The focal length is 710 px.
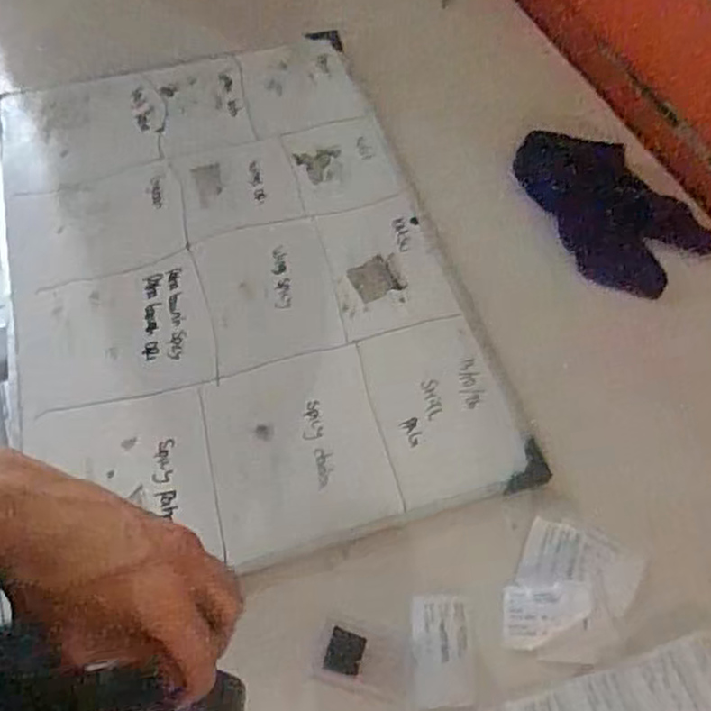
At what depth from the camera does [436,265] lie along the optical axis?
65.7 cm

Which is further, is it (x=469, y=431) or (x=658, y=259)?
(x=658, y=259)

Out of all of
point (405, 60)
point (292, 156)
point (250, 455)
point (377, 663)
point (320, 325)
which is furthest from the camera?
point (405, 60)

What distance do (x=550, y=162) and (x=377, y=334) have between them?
0.27m

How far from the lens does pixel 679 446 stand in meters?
0.60

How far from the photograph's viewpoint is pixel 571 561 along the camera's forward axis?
1.662ft

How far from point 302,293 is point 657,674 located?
0.40m

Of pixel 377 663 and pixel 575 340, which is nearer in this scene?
pixel 377 663

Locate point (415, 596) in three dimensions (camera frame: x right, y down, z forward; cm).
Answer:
(4.3, 16.9, 50.3)

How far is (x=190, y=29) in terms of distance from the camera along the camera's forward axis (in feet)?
3.48

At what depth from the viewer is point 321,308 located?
629 mm

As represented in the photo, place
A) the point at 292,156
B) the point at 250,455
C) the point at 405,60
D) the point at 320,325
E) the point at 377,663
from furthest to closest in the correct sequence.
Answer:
the point at 405,60, the point at 292,156, the point at 320,325, the point at 250,455, the point at 377,663

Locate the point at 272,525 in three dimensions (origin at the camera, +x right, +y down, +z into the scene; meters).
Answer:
(-0.061, 0.125, 0.530)

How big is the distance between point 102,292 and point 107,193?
12.2cm

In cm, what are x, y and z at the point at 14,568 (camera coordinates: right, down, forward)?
(-15.8, 9.9, 33.9)

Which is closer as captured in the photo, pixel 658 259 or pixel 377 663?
pixel 377 663

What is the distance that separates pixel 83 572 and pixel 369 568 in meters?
0.23

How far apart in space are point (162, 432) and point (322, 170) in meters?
0.31

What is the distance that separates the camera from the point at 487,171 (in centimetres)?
71.4

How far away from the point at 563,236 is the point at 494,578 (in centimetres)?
34.5

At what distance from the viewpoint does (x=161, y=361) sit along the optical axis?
602 mm

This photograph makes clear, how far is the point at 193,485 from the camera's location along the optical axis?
55.1 centimetres

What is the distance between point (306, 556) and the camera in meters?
0.52
